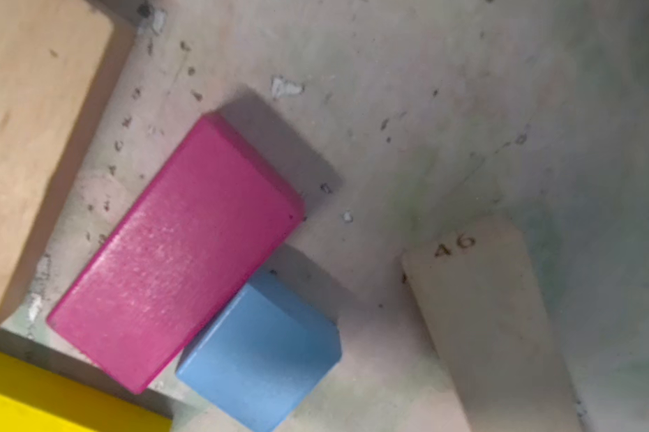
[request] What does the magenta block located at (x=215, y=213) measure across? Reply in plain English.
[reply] In reality, the magenta block located at (x=215, y=213) is 2.8 cm wide.
